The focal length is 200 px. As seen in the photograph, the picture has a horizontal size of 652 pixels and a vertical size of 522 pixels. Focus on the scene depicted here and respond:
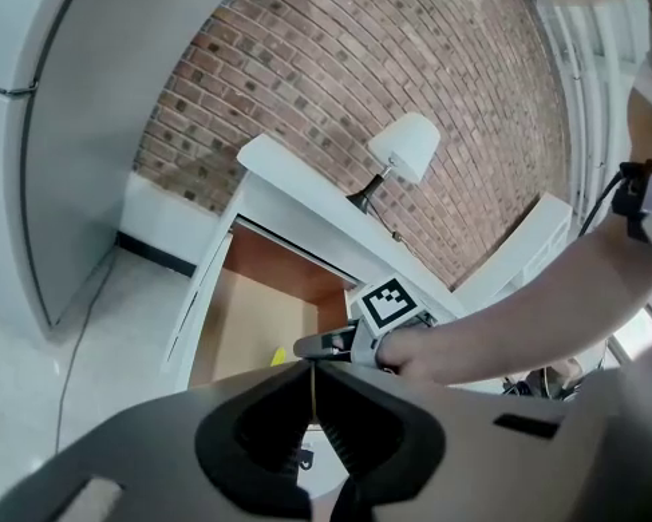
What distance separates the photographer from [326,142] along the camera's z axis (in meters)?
0.741

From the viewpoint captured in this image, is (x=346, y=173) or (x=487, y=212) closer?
(x=346, y=173)

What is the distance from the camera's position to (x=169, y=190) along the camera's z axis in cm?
66.6

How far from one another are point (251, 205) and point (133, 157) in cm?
68.2

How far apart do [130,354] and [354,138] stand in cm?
117.5

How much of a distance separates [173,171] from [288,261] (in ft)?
2.230

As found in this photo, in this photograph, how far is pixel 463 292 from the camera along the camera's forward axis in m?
1.495

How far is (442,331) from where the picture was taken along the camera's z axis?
0.198 meters

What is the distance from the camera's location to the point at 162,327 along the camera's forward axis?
621 millimetres

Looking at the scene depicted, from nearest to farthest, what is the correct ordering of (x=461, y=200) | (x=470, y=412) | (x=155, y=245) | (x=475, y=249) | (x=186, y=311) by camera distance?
(x=470, y=412), (x=186, y=311), (x=155, y=245), (x=461, y=200), (x=475, y=249)

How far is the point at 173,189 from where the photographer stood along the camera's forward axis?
66.9 centimetres

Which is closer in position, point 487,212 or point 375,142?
point 375,142

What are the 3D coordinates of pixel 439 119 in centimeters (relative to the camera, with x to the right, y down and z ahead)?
(54.3, -65.6, 77.1)

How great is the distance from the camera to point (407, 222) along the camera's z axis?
109.1cm

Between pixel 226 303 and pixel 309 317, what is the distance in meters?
0.211

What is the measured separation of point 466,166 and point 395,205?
49.3cm

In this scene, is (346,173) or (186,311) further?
(346,173)

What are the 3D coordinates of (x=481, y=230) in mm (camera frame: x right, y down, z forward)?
(1153, -220, 1304)

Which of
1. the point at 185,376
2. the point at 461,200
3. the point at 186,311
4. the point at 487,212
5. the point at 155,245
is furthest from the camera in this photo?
the point at 487,212

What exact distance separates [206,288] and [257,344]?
0.540ft

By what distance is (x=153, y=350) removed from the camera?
54.1 cm

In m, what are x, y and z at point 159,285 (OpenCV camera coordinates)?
(-0.724, 0.111, 0.714)

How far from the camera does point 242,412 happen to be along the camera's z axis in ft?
0.170
